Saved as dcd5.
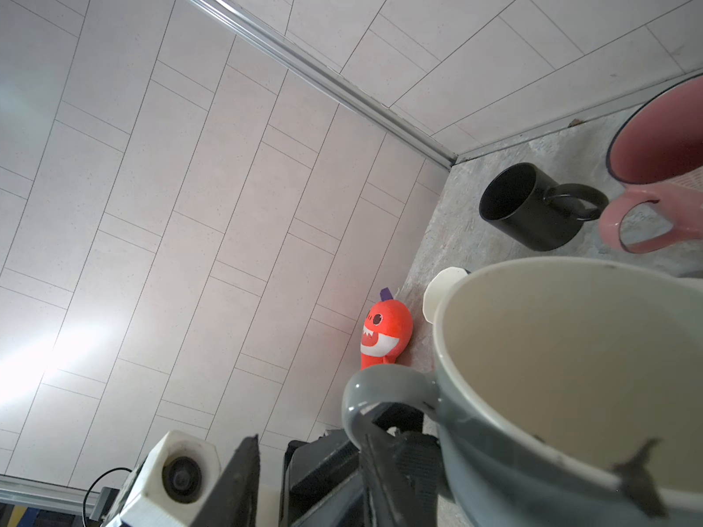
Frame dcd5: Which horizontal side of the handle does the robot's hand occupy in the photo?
left

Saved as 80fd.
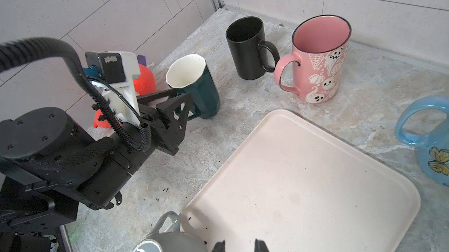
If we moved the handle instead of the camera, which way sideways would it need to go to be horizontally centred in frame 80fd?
left

